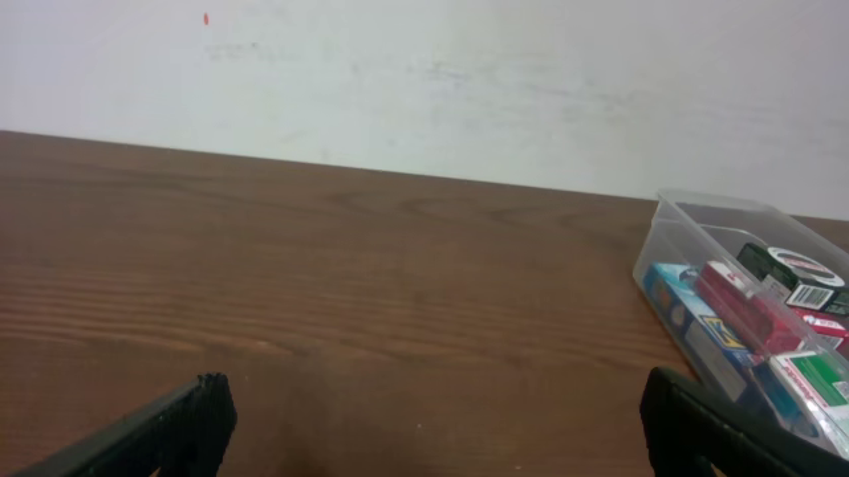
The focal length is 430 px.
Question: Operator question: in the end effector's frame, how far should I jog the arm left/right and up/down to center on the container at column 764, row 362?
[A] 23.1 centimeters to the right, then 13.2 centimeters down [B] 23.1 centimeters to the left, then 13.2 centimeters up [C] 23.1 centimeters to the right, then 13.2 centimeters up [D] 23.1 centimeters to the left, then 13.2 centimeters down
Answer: [A] 23.1 centimeters to the right, then 13.2 centimeters down

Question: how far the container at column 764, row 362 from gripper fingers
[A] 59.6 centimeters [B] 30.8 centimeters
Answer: [B] 30.8 centimeters

